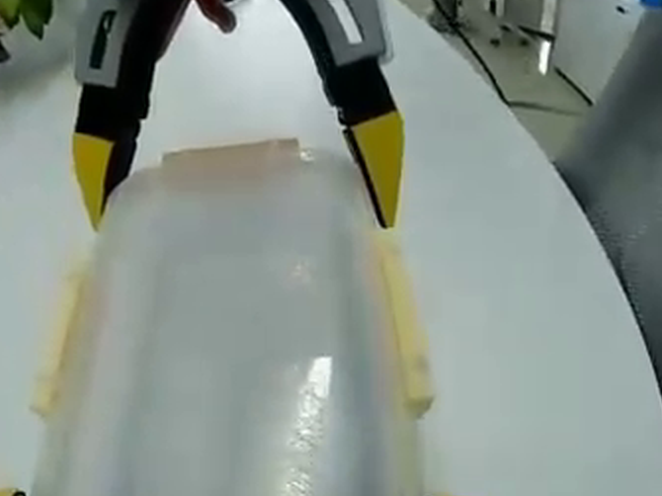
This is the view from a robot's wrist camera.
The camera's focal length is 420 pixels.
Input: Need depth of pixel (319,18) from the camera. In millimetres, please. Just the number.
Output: 143
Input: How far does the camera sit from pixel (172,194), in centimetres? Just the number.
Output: 14.6
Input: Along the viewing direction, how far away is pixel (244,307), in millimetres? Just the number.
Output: 114
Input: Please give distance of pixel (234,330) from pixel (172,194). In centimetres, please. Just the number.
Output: 6.4
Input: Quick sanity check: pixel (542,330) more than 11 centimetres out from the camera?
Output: yes
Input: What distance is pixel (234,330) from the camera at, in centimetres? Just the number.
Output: 10.9
